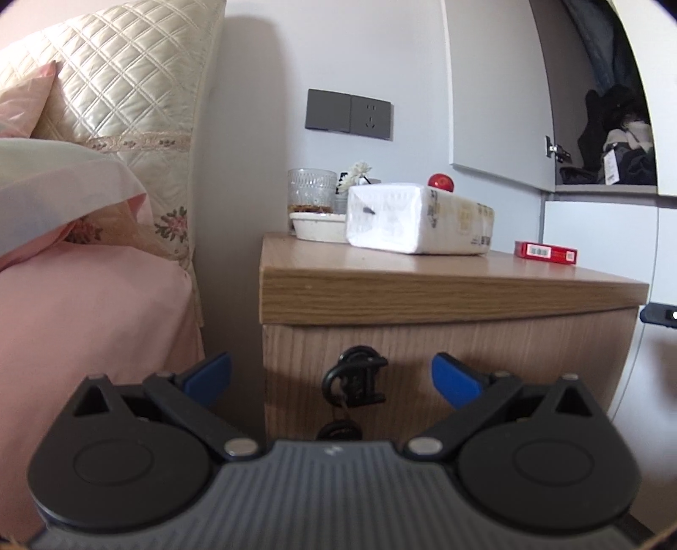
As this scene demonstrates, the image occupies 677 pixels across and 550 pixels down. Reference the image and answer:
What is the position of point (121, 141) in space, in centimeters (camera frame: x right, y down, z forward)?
(-30.4, -19.8, 33.3)

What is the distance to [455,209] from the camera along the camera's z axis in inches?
9.77

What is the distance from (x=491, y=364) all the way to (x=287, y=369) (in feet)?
0.41

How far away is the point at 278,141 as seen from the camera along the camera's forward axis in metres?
0.52

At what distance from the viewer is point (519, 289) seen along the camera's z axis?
156mm

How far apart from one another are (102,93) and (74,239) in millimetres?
228

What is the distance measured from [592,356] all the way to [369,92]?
581 millimetres

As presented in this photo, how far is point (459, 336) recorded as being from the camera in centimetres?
16.3

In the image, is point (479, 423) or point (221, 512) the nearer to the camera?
point (221, 512)

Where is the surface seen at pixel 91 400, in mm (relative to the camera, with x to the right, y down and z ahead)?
(-73, 35, 67)

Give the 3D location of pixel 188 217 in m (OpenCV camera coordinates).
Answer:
(-0.221, -0.097, 0.428)

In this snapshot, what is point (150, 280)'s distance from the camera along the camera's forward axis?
0.887ft

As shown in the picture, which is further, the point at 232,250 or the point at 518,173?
the point at 518,173

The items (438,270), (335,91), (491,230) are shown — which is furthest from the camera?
(335,91)

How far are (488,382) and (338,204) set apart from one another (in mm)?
444

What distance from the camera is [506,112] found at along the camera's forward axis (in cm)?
58.8

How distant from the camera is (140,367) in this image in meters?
0.18

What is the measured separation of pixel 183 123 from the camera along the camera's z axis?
1.237ft

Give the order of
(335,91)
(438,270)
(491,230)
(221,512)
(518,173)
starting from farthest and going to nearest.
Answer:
(518,173)
(335,91)
(491,230)
(438,270)
(221,512)

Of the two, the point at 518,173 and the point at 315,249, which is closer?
the point at 315,249

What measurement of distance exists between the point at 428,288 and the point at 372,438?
3.65 inches

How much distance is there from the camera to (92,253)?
232 mm

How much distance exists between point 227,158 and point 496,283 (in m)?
0.50
